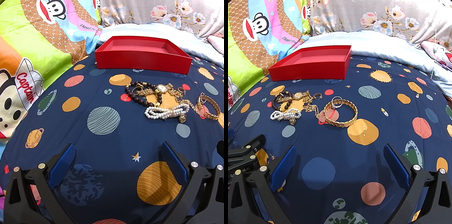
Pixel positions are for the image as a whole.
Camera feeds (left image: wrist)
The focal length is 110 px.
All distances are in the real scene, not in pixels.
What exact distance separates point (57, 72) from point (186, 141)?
33.9 cm

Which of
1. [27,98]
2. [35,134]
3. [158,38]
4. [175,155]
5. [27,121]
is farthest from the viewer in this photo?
[158,38]

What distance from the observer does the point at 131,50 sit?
203 millimetres

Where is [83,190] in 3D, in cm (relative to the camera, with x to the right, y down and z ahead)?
(-3.2, 8.3, 8.8)

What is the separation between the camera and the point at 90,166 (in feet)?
0.353

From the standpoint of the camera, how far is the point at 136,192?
0.270 feet

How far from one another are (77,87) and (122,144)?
149mm

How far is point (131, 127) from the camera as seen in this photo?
0.448 ft

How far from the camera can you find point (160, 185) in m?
0.083

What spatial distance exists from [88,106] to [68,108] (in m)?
0.037

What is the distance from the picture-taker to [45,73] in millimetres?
222

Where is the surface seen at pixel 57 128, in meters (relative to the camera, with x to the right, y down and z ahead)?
(-0.083, 0.026, 0.145)

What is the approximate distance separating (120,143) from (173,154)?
63mm

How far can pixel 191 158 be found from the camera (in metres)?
0.095

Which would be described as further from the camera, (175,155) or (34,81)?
(34,81)

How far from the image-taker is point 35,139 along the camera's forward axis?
13.4cm

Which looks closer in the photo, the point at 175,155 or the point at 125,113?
the point at 175,155
